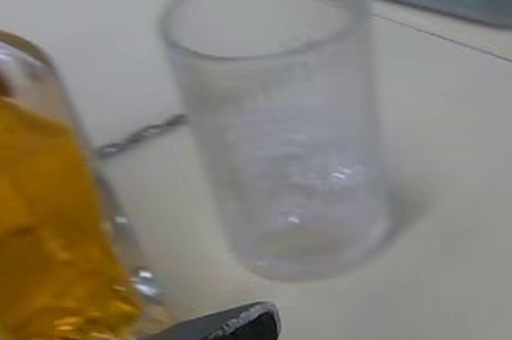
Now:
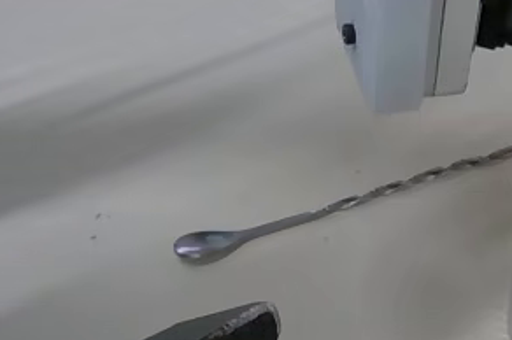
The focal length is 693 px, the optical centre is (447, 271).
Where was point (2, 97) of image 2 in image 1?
out of view
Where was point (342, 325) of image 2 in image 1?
hidden
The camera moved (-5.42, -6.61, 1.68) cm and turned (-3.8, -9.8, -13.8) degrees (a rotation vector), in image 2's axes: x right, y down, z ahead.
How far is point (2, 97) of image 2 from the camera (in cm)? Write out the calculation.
In image 1: out of view, so can't triangulate
Estimated depth: about 35.9 cm
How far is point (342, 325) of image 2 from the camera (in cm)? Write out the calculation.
In image 1: hidden, so can't triangulate
Estimated depth: about 27.3 cm
